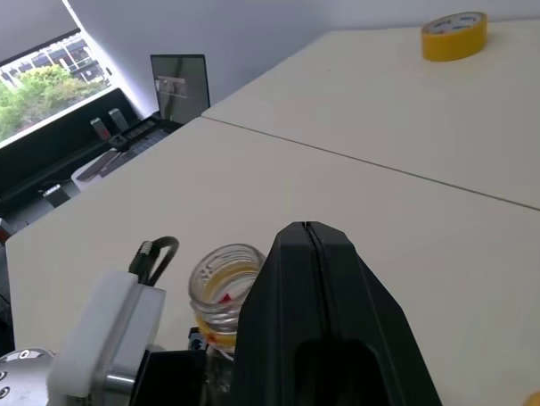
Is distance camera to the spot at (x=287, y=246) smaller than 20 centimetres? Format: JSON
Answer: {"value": true}
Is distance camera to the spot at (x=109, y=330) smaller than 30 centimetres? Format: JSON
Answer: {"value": true}
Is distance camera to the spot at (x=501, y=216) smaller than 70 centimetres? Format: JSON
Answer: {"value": true}
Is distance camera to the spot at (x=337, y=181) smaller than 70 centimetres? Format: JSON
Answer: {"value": true}
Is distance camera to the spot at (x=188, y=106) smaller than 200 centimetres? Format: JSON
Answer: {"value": true}
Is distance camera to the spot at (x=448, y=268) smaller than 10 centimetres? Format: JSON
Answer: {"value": false}
